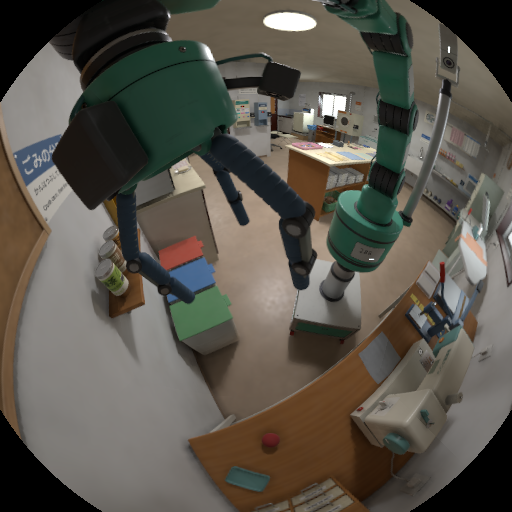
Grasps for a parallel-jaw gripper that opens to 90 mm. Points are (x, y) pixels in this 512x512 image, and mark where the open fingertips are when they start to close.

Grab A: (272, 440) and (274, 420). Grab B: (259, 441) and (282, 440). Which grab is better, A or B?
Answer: B

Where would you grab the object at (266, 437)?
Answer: [[259, 440], [282, 437]]

